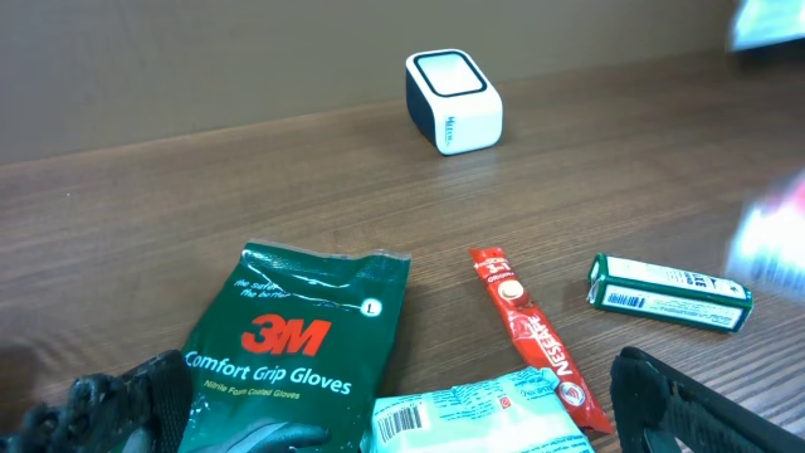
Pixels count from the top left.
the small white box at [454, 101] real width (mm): 114
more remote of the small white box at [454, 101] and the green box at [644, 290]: small white box
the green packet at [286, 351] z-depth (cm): 25.3
